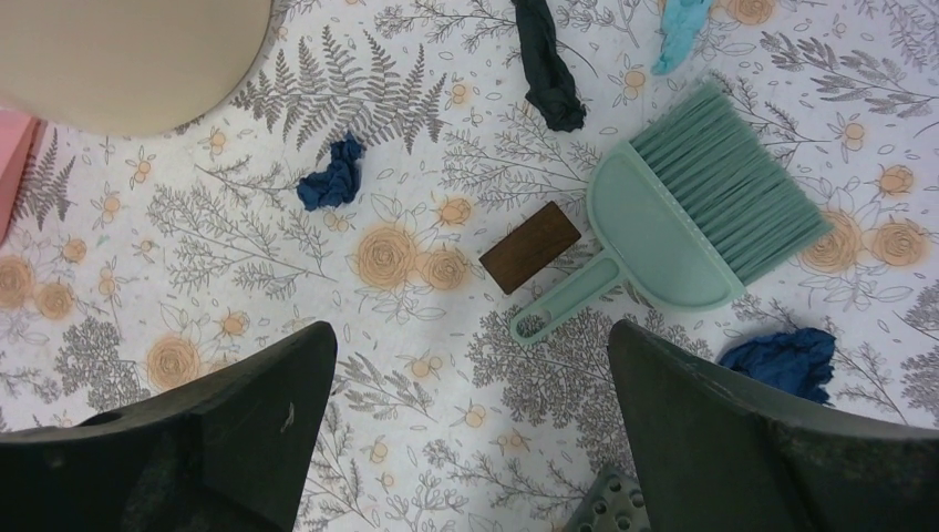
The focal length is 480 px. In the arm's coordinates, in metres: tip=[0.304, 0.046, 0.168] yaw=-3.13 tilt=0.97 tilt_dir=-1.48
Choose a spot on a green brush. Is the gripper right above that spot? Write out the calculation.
Green brush: at (702, 215)
Where the gripper would land: (504, 322)
Error right in the image ≈ 0.124 m
Error up in the image ≈ 0.065 m
Image right, in the arm's axes = (cos(yaw), sin(yaw)) = (cos(-3.13), sin(-3.13)) = (-1.000, -0.012)
Image up, in the arm's axes = (-sin(yaw), cos(yaw)) = (0.012, -1.000)
Move = error right × image right + error up × image up = 0.124 × (-1.000, -0.012) + 0.065 × (0.012, -1.000) = (-0.123, -0.066) m
New position = tip + move = (0.304, 0.046) + (-0.123, -0.066) = (0.181, -0.020) m
Distance to move = √((-0.123)² + (-0.066)²) = 0.140 m
Lined up (within 0.02 m)? 0.140 ≥ 0.02, so no
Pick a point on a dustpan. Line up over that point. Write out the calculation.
Dustpan: at (660, 255)
Where the gripper would land: (504, 322)
Error right in the image ≈ 0.098 m
Error up in the image ≈ 0.041 m
Image right, in the arm's axes = (cos(yaw), sin(yaw)) = (cos(-3.13), sin(-3.13)) = (-1.000, -0.012)
Image up, in the arm's axes = (-sin(yaw), cos(yaw)) = (0.012, -1.000)
Move = error right × image right + error up × image up = 0.098 × (-1.000, -0.012) + 0.041 × (0.012, -1.000) = (-0.098, -0.042) m
New position = tip + move = (0.304, 0.046) + (-0.098, -0.042) = (0.206, 0.004) m
Distance to move = √((-0.098)² + (-0.042)²) = 0.107 m
Lined up before moving (within 0.02 m)? 0.107 ≥ 0.02, so no
